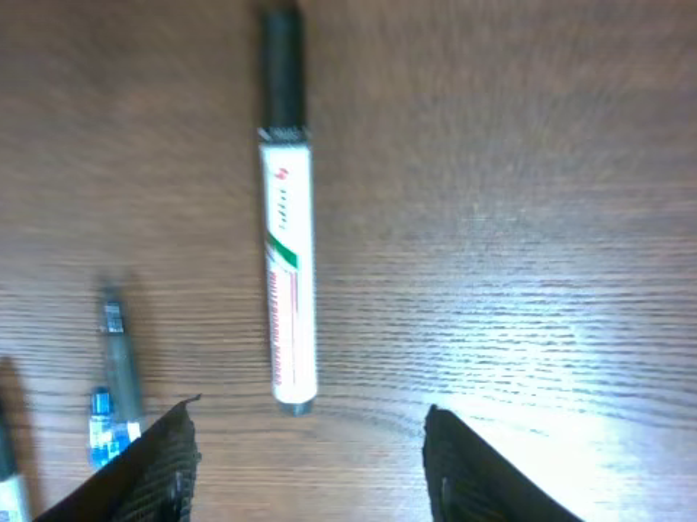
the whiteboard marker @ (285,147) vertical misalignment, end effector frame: 4.3cm up
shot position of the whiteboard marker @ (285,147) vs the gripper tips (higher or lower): higher
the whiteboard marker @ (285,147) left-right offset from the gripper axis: 0.9cm to the left
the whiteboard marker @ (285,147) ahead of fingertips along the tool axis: 7.3cm
